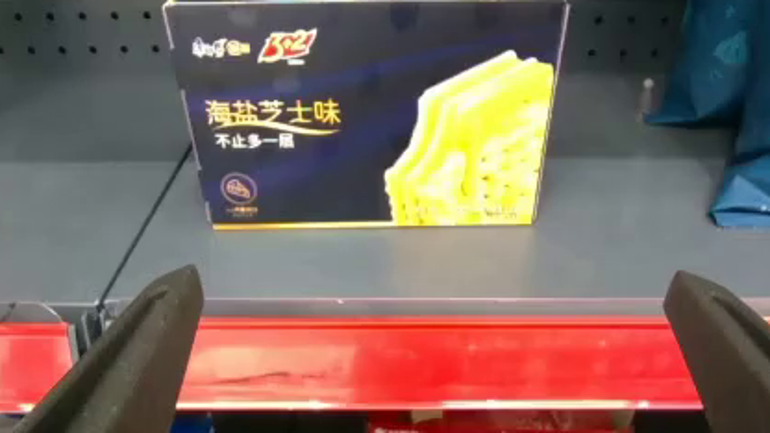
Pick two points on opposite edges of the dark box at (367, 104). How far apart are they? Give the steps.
Actual size ≈ 15.6 cm
Endpoints: (185, 107), (551, 101)
Size in pixels = √((551 - 185)² + (107 - 101)²) = 366 px
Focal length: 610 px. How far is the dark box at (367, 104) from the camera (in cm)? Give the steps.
Depth = focal length · actual size / size in pixels = 610 · 15.6 / 366 = 26.0 cm
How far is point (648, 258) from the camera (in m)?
0.269
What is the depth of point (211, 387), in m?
0.263
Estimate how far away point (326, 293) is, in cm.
25.6
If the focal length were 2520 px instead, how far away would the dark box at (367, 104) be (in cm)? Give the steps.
Depth = focal length · actual size / size in pixels = 2520 · 15.6 / 366 = 107.4 cm
